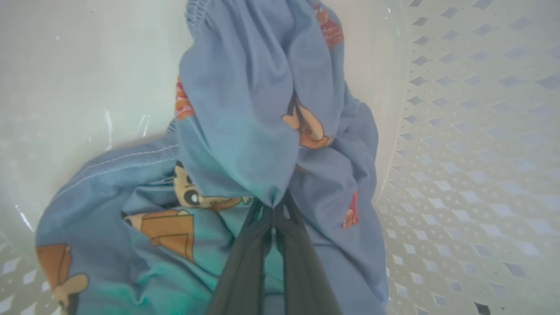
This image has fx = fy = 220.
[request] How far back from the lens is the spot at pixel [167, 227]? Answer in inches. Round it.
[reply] 4 in
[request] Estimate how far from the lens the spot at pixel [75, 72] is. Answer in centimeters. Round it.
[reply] 9 cm
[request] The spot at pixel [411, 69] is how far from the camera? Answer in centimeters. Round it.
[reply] 16 cm
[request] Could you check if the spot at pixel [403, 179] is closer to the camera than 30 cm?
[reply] yes
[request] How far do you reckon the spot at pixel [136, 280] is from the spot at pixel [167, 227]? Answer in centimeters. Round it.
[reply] 3 cm
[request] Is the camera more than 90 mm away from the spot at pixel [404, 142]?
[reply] yes
